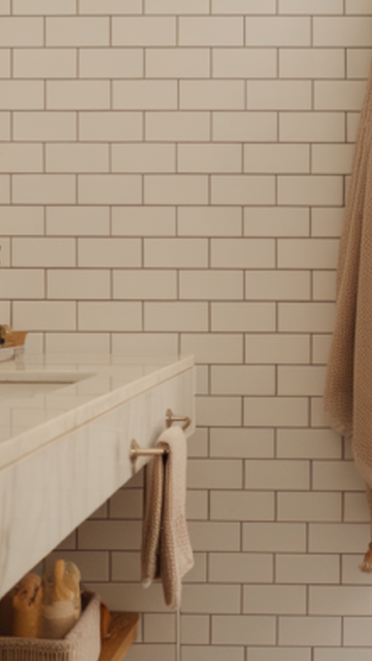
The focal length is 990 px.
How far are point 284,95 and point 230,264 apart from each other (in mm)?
456

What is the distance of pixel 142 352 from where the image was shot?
2574mm

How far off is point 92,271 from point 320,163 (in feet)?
2.15

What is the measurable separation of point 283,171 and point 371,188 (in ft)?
0.94

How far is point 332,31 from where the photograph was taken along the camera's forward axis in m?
2.56

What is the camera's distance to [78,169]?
103 inches

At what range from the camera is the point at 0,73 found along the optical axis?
103 inches

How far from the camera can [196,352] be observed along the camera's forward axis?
8.49 feet

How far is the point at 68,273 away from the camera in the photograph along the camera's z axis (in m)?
2.62

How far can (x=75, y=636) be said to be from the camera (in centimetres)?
192

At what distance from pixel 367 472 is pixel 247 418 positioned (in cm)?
38

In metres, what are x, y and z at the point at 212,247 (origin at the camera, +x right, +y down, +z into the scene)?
(0.07, -0.22, 2.59)

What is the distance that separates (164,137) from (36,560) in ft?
5.47

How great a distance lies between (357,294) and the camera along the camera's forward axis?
2.42 meters

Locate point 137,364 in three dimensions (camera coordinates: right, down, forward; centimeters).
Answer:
(-10, 7, 204)

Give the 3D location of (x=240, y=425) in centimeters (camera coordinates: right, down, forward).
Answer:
(14, 25, 258)

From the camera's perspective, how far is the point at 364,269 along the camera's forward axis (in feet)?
7.80

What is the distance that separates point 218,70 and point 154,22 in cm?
21
